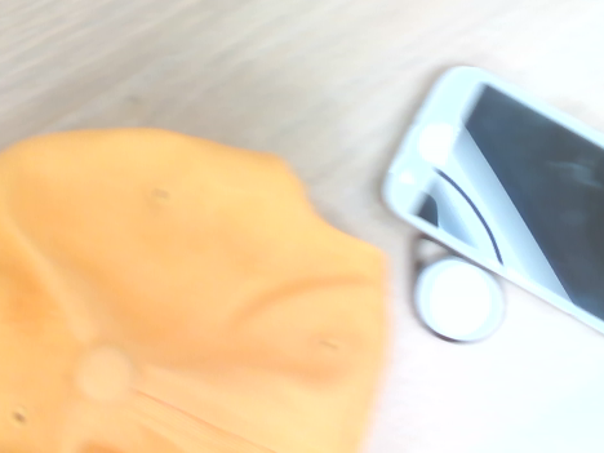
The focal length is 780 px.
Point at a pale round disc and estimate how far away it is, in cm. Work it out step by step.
Location: (460, 301)
Opposite edges: (416, 282), (500, 321)
Span in pixels = sqrt((500 - 416)^2 + (321 - 282)^2) = 93 px
Physical span ≈ 3.7 cm
Distance from the camera = focal length * physical span / span in pixels = 780 * 3.7 / 93 = 31.0 cm
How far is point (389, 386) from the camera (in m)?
0.317
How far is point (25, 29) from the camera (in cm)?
32.7
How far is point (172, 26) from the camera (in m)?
0.326
